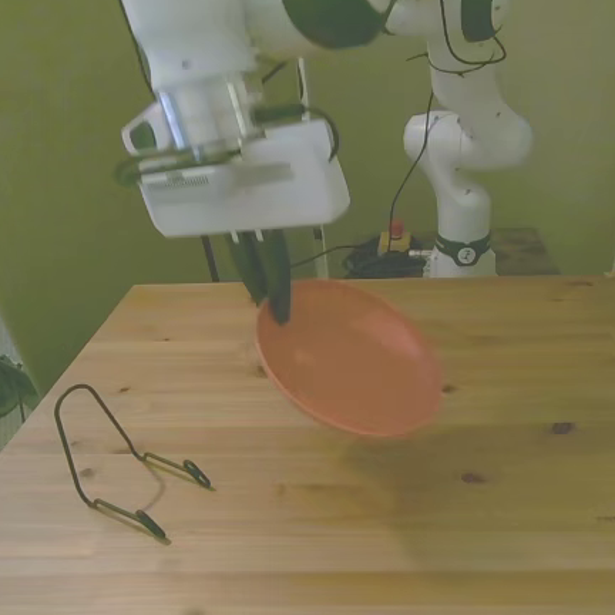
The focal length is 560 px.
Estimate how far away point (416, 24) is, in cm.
78.7
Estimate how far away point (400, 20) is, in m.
0.793
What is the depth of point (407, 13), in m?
0.777
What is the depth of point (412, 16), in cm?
77.7
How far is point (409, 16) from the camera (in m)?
0.779
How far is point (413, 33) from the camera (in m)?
0.812
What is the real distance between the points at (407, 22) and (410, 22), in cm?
0.5
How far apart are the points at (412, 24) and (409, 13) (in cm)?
1.7
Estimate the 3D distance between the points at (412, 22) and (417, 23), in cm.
0.9
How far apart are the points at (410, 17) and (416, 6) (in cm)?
1.9
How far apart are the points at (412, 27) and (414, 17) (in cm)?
2.0
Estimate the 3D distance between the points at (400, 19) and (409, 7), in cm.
2.4
